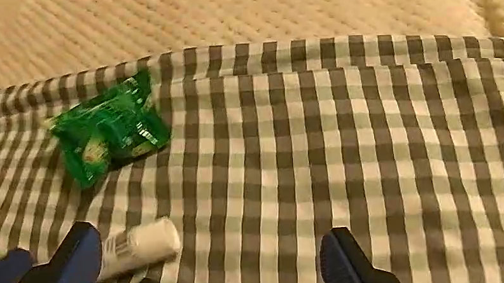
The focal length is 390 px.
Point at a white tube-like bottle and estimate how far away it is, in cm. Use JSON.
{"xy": [136, 247], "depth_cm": 19.5}
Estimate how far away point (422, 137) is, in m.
0.189
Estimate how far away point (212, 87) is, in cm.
24.3
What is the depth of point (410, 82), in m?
0.205
